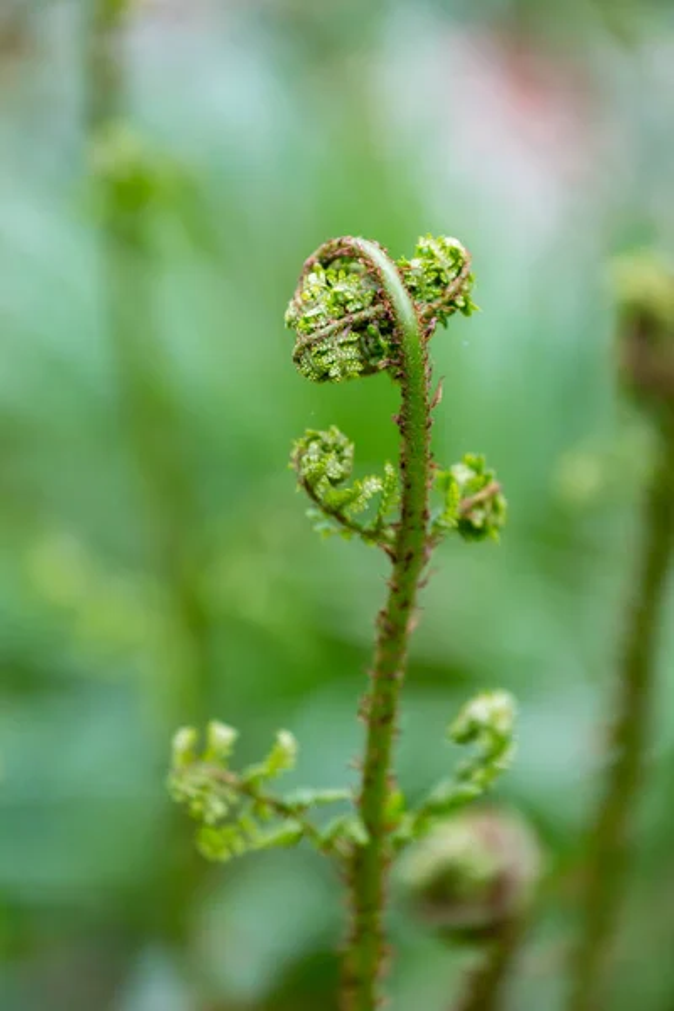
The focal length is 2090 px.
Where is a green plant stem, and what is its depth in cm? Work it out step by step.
Location: (390, 651)
Edge pixels: (363, 1008), (390, 260)
Apparent size = √((390 − 363)² + (1008 − 260)²) = 748 px
Physical size ≈ 14.1 cm
Distance from the camera = focal length × physical size ÷ apparent size = 2090 × 14.1 ÷ 748 = 39.4 cm
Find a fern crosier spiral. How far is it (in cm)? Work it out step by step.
Location: (364, 307)
Edge pixels: (295, 342), (469, 260)
Apparent size = √((469 − 295)² + (342 − 260)²) = 192 px
Physical size ≈ 3.3 cm
Distance from the camera = focal length × physical size ÷ apparent size = 2090 × 3.3 ÷ 192 = 35.9 cm
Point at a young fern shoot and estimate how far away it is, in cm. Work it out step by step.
Location: (395, 521)
Edge pixels: (341, 1006), (401, 258)
Apparent size = √((401 − 341)² + (1006 − 258)²) = 750 px
Physical size ≈ 13.6 cm
Distance from the camera = focal length × physical size ÷ apparent size = 2090 × 13.6 ÷ 750 = 37.9 cm
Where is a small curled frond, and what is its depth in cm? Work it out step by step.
Location: (251, 799)
Edge pixels: (172, 765), (361, 845)
Apparent size = √((361 − 172)² + (845 − 765)²) = 205 px
Physical size ≈ 4.1 cm
Distance from the camera = focal length × physical size ÷ apparent size = 2090 × 4.1 ÷ 205 = 41.8 cm
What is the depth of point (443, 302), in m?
0.362
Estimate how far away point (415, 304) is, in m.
0.360
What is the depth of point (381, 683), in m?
0.393
